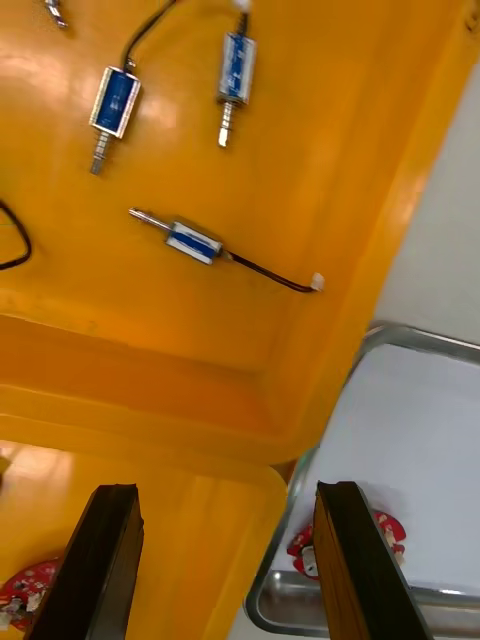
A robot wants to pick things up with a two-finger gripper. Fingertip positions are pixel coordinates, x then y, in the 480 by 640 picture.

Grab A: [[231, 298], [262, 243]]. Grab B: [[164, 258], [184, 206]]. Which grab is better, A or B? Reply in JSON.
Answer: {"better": "B", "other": "misses"}

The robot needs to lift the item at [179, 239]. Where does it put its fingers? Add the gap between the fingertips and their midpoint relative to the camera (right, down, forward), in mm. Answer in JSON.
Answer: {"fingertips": [[160, 260], [188, 202]], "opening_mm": 37, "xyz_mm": [-32, -45, 226]}

